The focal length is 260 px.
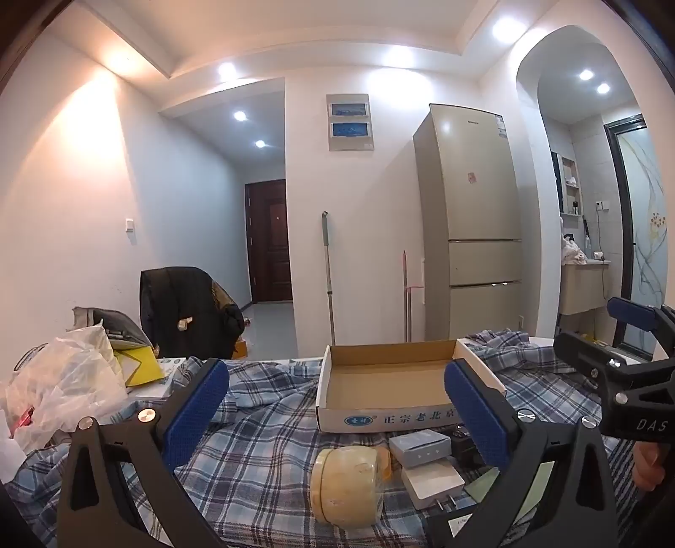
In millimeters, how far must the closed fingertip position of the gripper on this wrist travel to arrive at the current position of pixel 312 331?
1740

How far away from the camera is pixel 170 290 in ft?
4.13

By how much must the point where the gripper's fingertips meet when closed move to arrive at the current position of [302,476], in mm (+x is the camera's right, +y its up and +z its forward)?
(-34, -153, 71)

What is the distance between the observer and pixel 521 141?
1.29 metres

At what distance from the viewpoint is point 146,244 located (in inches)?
67.49

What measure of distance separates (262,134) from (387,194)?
7.059ft

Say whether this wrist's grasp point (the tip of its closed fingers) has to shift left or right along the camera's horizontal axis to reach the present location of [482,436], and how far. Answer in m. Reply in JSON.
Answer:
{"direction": "right", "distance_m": 0.049}

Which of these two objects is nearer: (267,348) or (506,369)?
(506,369)

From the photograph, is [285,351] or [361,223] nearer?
[361,223]

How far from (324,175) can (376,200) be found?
40.6cm

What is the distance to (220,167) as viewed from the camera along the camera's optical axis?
126.23 inches

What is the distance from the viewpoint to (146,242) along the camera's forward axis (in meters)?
1.72

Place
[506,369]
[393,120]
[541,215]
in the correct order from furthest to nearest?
[393,120] → [541,215] → [506,369]

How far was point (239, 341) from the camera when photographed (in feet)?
7.25

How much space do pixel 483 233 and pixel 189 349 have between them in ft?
5.83

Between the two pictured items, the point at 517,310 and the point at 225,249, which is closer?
the point at 517,310

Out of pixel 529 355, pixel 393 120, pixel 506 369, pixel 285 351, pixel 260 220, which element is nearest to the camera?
pixel 529 355

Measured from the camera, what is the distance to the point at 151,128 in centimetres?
154.2

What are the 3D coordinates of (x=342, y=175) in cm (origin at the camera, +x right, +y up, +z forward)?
(3.8, 76.3, 169.5)

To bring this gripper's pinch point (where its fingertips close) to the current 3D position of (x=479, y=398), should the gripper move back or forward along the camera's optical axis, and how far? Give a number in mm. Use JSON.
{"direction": "back", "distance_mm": 57}

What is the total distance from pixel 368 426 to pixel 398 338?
1.63 meters

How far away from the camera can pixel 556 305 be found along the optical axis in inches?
54.47

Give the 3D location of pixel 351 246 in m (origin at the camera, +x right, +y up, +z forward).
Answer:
(0.098, 0.259, 1.758)

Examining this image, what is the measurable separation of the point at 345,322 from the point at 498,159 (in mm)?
1487

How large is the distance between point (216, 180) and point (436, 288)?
3.14 m

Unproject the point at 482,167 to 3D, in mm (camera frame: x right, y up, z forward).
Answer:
(820, 660, 1192)

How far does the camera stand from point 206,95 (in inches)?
63.00
